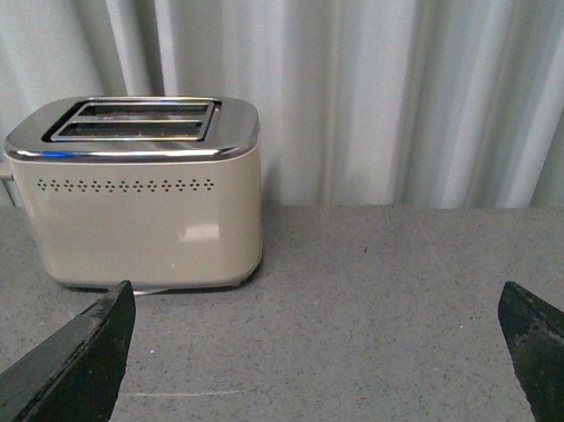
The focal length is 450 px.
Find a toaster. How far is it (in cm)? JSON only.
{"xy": [141, 187], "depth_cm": 42.4}
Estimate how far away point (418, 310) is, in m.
0.483
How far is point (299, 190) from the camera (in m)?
0.682
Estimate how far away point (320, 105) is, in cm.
63.0
